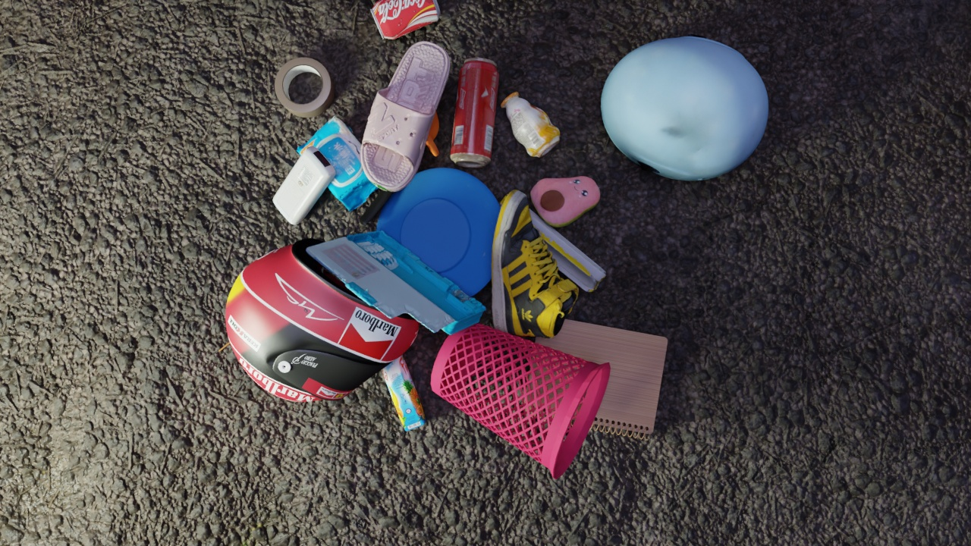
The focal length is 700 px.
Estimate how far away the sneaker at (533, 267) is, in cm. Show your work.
Edge pixels: (520, 191), (520, 337)
Physical size across the view ≈ 22.4 cm
Size in the image = 337 - 191 = 146 px
Distance from the camera = focal length × physical size / size in the image = 700 × 22.4 / 146 = 107.4 cm
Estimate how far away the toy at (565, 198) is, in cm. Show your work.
Edge pixels: (530, 198), (600, 198)
Physical size across the view ≈ 11.3 cm
Size in the image = 600 - 530 = 70 px
Distance from the camera = focal length × physical size / size in the image = 700 × 11.3 / 70 = 113.0 cm
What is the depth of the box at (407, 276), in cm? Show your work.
Edge pixels: (332, 239), (459, 331)
Physical size across the view ≈ 23.0 cm
Size in the image = √((459 - 332)² + (331 - 239)²) = 157 px
Distance from the camera = focal length × physical size / size in the image = 700 × 23.0 / 157 = 102.5 cm
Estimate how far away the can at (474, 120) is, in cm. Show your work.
Edge pixels: (480, 58), (469, 168)
Physical size across the view ≈ 18.1 cm
Size in the image = √((480 - 469)² + (168 - 58)²) = 111 px
Distance from the camera = focal length × physical size / size in the image = 700 × 18.1 / 111 = 114.1 cm
